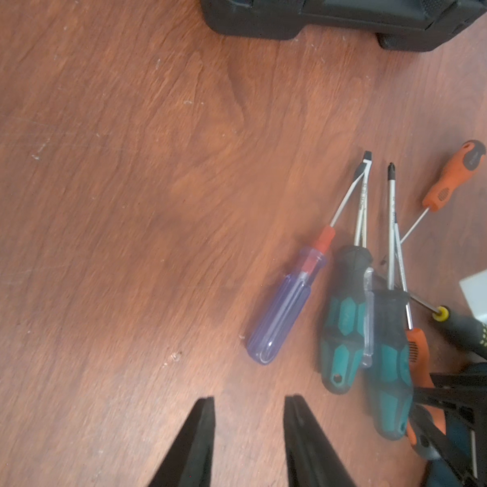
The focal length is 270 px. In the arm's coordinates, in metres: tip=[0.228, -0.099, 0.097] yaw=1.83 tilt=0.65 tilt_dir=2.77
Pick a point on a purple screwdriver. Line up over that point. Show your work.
Purple screwdriver: pixel (283, 308)
Where the gripper would land: (195, 336)
Offset right in the picture ≈ 0.058 m
Offset up in the picture ≈ 0.015 m
Picture right, in the arm's axes = (cos(yaw), sin(yaw)) = (cos(1.83), sin(1.83)) = (-0.256, 0.967)
Picture up, in the arm's axes = (-sin(yaw), cos(yaw)) = (-0.967, -0.256)
Move = offset right × picture right + offset up × picture up = 0.058 × (-0.256, 0.967) + 0.015 × (-0.967, -0.256) = (-0.029, 0.052) m
Target = tip + move = (0.228, -0.099) + (-0.029, 0.052) = (0.199, -0.047) m
Length of the move = √((-0.029)² + 0.052²) = 0.060 m
Lined up to begin with (within 0.02 m)? 0.060 ≥ 0.02, so no
